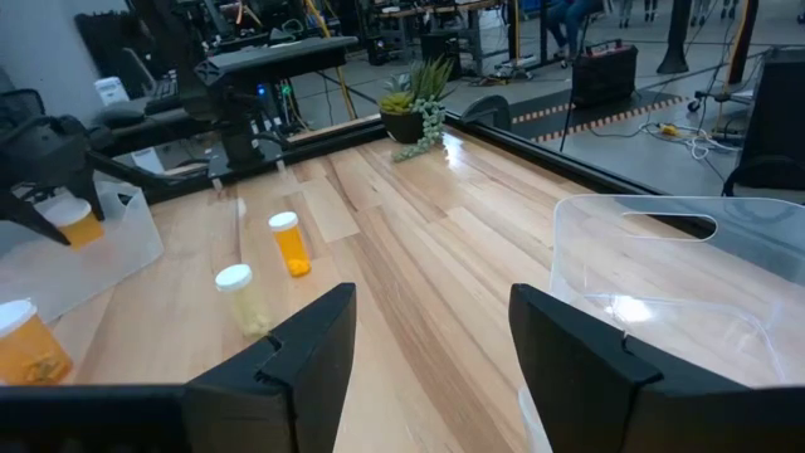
Told to pick the object farther left in the photo, which should the robot choose: the small orange bottle located at x=283, y=224 or the large round white cap located at x=20, y=312?

The large round white cap

Would a small rightward step of the gripper, as seen by the wrist camera, shrink its side-to-side gap to the small orange bottle located at x=283, y=224?

No

Would a small move of the gripper to the camera's right take it farther from the large round white cap located at x=20, y=312?

Yes

